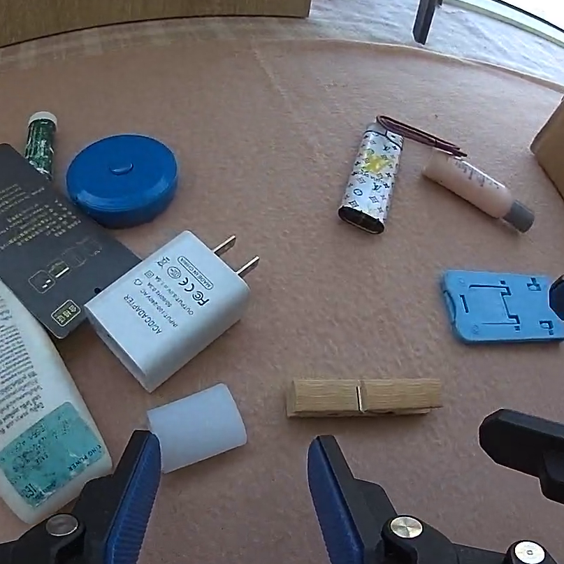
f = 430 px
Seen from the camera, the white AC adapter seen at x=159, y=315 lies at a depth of 0.137 metres.
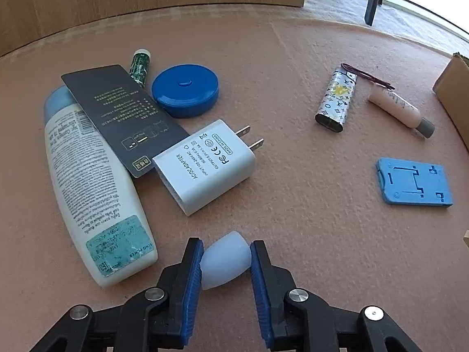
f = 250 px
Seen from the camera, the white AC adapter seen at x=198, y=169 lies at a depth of 0.129 metres.
